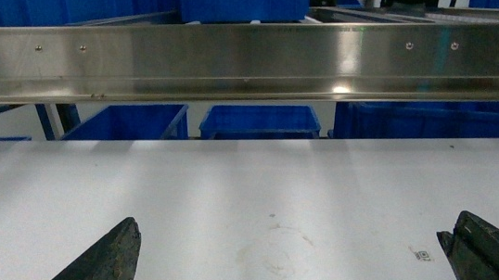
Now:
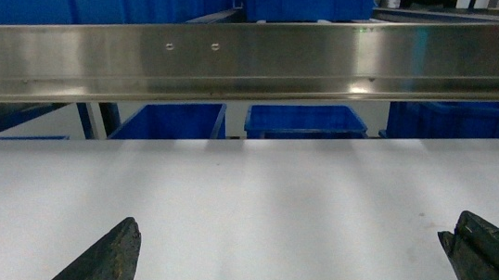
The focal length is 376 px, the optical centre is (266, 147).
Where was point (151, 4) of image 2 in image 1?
[26, 6]
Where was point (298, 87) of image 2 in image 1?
[173, 88]
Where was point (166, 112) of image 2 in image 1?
[129, 113]
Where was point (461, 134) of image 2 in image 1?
[390, 134]
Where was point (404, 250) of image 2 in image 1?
[238, 250]
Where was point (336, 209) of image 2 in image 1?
[192, 208]
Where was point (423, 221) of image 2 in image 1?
[273, 220]
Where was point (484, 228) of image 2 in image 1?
on the gripper
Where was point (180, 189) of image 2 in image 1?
[50, 189]
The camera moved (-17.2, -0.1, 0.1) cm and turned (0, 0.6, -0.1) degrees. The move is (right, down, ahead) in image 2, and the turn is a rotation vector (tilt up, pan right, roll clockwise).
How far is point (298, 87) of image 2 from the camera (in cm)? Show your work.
In image 1: (173, 88)
Lens distortion: small
With the camera's turn undone = (173, 88) rotated by (0, -0.6, 0.1) degrees = (169, 88)
Disparity in x = 169 − 298 = -129 px
Pixels from centre = 169 − 266 = -97 px
Depth = (focal length × move right − pixels from centre × move ahead) ÷ disparity = (376 × (-17.2) − (-97) × 0.1) ÷ (-129) = (-6467.2 − (-9.7)) ÷ (-129) = -6457.5 ÷ (-129) = 50.1 cm
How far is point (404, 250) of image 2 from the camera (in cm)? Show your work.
In image 1: (238, 250)
Lens distortion: small
With the camera's turn undone = (238, 250) rotated by (0, -0.6, 0.1) degrees = (234, 250)
Disparity in x = 234 − 404 = -170 px
Pixels from centre = 234 − 266 = -32 px
Depth = (focal length × move right − pixels from centre × move ahead) ÷ disparity = (376 × (-17.2) − (-32) × 0.1) ÷ (-170) = (-6467.2 − (-3.2)) ÷ (-170) = -6464 ÷ (-170) = 38.0 cm
